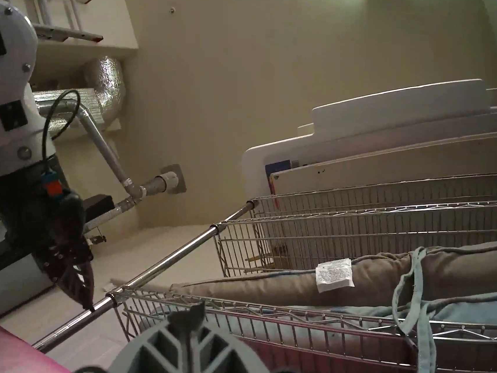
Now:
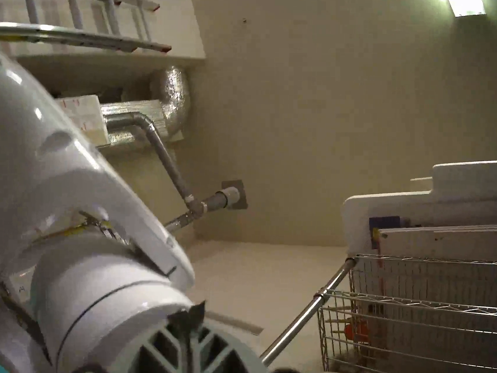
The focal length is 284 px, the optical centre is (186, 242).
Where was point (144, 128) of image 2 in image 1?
[77, 114]
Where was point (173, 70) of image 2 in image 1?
[107, 60]
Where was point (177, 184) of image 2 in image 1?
[113, 168]
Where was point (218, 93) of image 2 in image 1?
[151, 82]
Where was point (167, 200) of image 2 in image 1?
[109, 189]
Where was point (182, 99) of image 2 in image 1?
[117, 88]
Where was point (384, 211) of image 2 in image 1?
[276, 157]
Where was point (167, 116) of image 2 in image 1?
[103, 104]
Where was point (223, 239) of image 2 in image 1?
[166, 224]
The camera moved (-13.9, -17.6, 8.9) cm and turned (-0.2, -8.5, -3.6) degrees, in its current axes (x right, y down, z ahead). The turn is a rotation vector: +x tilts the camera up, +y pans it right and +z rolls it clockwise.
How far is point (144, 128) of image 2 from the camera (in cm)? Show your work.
Same point in image 1: (77, 114)
Lens distortion: too large to triangulate
Depth ≈ 215.6 cm
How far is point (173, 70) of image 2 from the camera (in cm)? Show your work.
Same point in image 1: (107, 60)
Lens distortion: too large to triangulate
Depth ≈ 241.8 cm
